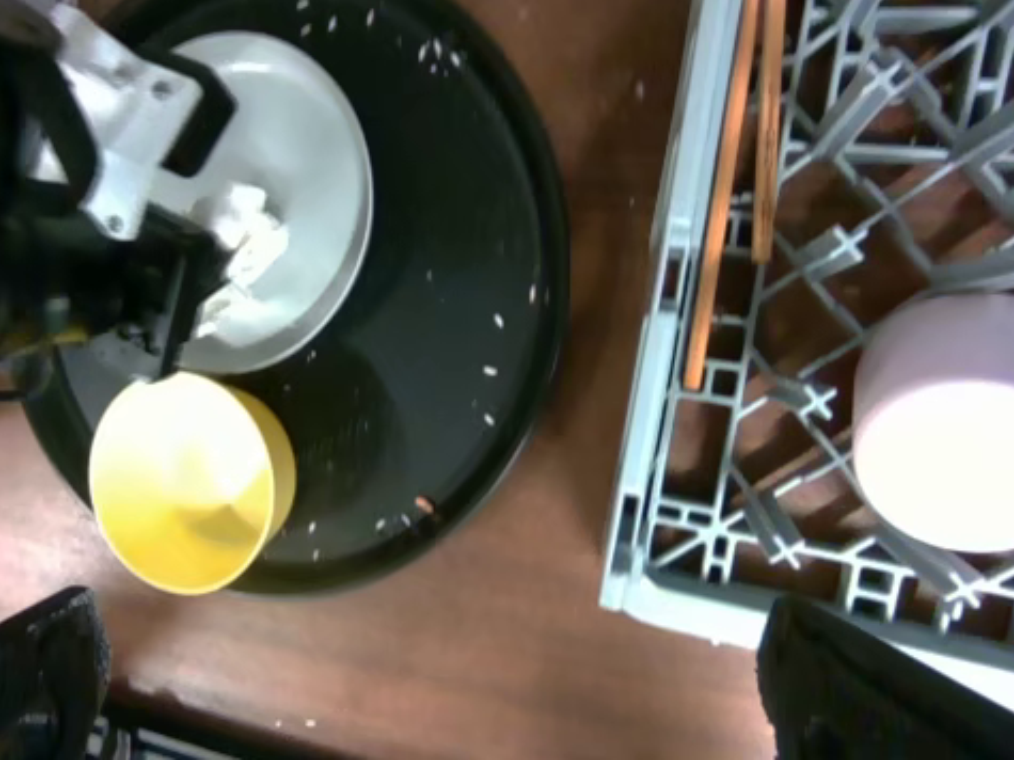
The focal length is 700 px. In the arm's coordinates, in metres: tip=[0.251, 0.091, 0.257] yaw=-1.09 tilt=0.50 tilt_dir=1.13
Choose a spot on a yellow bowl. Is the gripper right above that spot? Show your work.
Yellow bowl: pixel (191, 453)
Where the gripper would land: (597, 426)
Offset right in the image ≈ -0.240 m
Offset up in the image ≈ -0.026 m
Image right, in the arm's axes = (cos(yaw), sin(yaw)) = (cos(-1.09), sin(-1.09)) = (0.462, -0.887)
Image up, in the arm's axes = (-sin(yaw), cos(yaw)) = (0.887, 0.462)
Move = offset right × image right + offset up × image up = -0.240 × (0.462, -0.887) + (-0.026) × (0.887, 0.462) = (-0.134, 0.201) m
Goal = tip + move = (0.251, 0.091) + (-0.134, 0.201) = (0.117, 0.292) m
Length of the move = √((-0.134)² + 0.201²) = 0.242 m
Lined up (within 0.02 m)? 0.242 ≥ 0.02, so no
